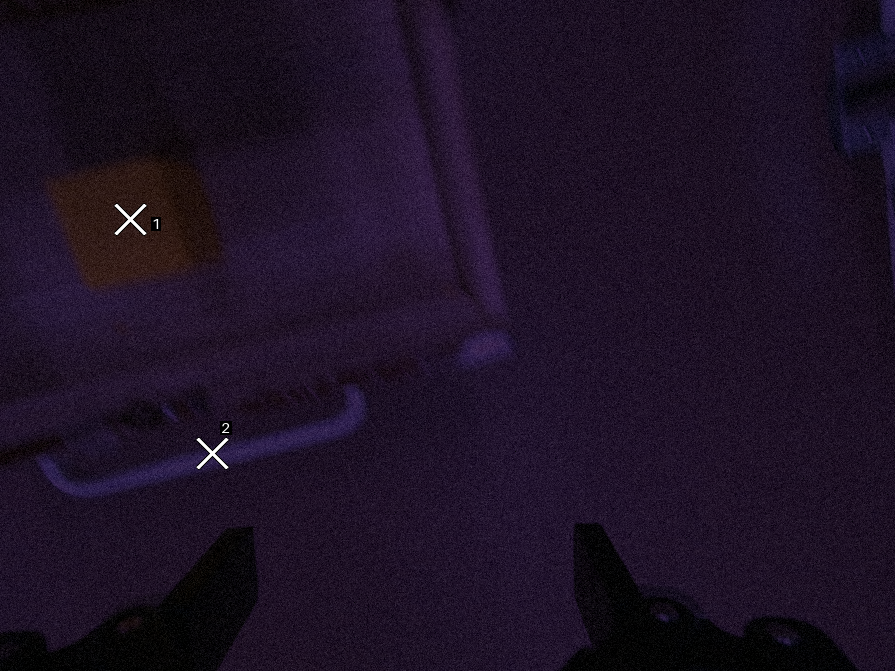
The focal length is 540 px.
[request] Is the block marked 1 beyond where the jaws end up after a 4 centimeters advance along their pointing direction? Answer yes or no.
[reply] Yes
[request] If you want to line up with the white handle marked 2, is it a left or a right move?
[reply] Left
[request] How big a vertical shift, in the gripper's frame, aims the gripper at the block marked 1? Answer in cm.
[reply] 10.3 centimeters up
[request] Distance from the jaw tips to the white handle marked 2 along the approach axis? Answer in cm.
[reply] ~25.2 centimeters
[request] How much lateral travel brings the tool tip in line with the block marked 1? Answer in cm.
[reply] 13.0 centimeters left
